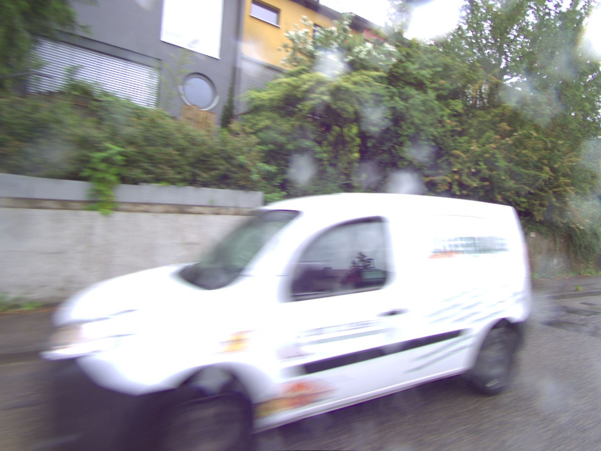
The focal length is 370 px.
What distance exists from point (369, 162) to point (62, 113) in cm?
644

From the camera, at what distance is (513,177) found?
33.6 feet

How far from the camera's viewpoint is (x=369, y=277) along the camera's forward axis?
2.49 metres

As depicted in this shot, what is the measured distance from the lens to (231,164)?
25.3 ft

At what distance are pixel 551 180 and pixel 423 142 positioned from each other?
479 centimetres

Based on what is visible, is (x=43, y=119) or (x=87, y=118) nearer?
(x=43, y=119)

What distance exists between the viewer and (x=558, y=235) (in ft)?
40.9

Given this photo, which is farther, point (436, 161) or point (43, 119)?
point (436, 161)

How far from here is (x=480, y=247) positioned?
10.9 feet

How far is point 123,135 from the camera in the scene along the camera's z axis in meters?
6.71

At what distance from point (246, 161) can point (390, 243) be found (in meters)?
5.22

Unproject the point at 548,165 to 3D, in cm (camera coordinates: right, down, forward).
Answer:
(786, -183, 1138)

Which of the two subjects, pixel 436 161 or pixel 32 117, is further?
pixel 436 161

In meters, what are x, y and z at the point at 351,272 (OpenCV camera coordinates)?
(0.37, 0.32, 2.62)

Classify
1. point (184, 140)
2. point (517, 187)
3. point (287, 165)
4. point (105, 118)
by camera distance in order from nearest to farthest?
point (105, 118) < point (184, 140) < point (287, 165) < point (517, 187)

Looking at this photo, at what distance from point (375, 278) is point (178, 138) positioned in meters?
5.94

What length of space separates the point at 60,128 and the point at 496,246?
6.78 metres

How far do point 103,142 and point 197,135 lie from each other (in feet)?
5.56

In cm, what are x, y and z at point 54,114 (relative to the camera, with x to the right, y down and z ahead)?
(-407, -176, 633)

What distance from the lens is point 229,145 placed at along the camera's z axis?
302 inches

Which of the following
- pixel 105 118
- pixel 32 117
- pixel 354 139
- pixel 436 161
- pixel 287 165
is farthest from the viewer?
pixel 436 161

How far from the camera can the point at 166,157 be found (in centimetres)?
709

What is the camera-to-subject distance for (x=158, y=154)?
275 inches
